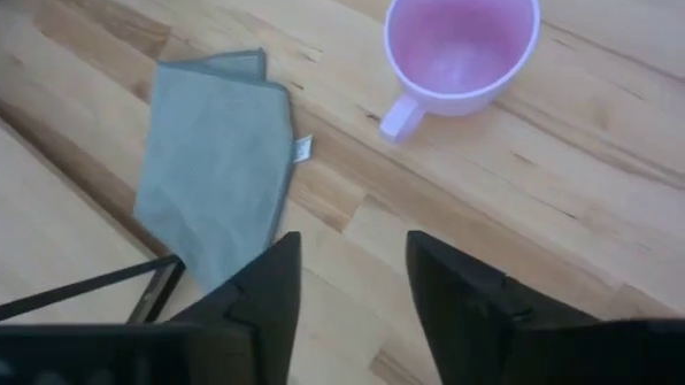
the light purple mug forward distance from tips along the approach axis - 21.7 cm
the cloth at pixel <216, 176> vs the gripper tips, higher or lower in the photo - higher
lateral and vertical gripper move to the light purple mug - right: 10.1 cm, then up: 6.3 cm
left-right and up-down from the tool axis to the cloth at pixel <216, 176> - left: 10.9 cm, then down: 6.7 cm
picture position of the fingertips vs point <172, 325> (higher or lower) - higher
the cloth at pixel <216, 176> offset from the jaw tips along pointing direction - 24.0 cm
